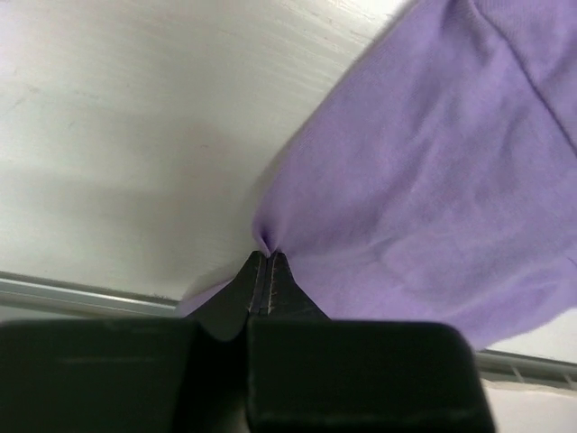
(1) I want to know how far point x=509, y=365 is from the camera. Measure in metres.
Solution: I'd say 0.254m.
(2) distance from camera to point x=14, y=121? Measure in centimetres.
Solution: It's roughly 10.7cm from the lens.
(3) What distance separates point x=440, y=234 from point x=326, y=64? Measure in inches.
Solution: About 3.5in.
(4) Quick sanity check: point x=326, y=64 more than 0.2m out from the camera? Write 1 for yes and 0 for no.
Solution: 0
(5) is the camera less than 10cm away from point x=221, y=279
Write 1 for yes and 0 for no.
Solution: 0
